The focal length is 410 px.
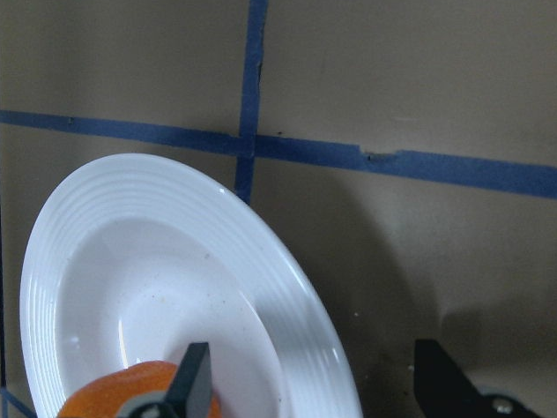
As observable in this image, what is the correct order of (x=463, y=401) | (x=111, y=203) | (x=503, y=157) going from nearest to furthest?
1. (x=463, y=401)
2. (x=503, y=157)
3. (x=111, y=203)

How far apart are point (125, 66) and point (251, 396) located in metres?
0.184

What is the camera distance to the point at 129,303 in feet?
0.766

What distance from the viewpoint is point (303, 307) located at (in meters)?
0.139

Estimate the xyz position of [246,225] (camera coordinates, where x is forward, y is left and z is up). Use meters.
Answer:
(0.149, 0.012, -0.006)

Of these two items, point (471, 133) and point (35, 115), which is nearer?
point (471, 133)

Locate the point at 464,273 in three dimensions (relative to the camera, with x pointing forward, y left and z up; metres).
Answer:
(0.142, -0.065, -0.023)

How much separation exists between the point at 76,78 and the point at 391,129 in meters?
0.200

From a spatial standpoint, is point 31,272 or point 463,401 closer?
point 463,401

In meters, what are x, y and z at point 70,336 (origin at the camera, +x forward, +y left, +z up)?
(0.241, 0.123, -0.075)

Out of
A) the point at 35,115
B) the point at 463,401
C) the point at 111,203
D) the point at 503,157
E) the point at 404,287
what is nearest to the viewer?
the point at 463,401

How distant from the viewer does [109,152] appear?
241mm

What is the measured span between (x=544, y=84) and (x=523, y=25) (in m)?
0.020

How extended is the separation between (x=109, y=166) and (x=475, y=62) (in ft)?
0.507

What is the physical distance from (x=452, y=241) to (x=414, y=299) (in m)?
0.026

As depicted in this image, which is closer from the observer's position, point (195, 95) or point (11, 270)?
point (195, 95)

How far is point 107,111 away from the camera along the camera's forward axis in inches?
9.37

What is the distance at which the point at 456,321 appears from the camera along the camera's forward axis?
0.145 metres

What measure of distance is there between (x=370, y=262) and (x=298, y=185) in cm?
4.4

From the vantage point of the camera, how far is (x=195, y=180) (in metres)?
0.160

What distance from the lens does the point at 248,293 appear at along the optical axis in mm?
155

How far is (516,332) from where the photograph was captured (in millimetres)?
135

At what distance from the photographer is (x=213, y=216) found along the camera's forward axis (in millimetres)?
158
